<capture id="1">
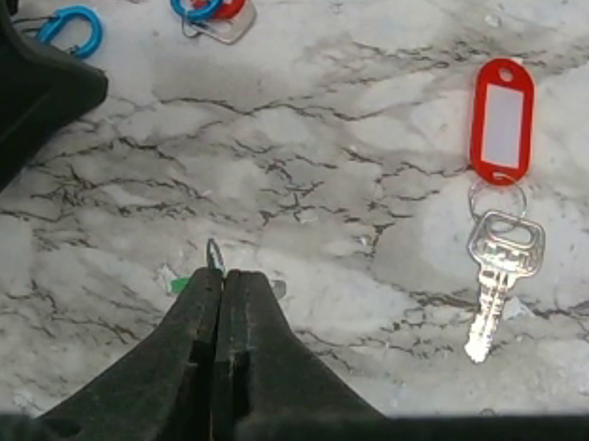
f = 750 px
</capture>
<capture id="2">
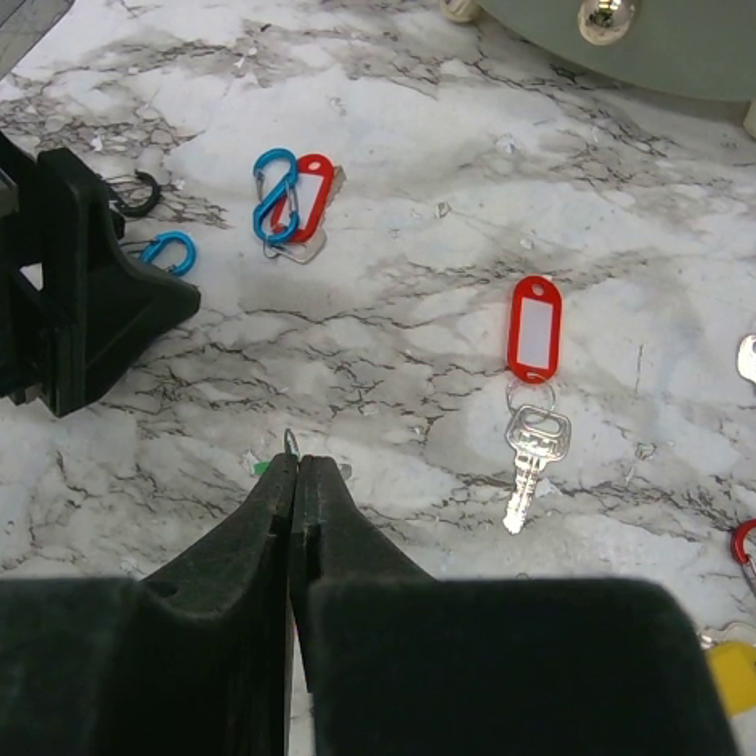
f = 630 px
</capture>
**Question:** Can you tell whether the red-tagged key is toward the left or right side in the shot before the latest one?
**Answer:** right

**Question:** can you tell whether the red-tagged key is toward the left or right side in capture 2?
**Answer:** right

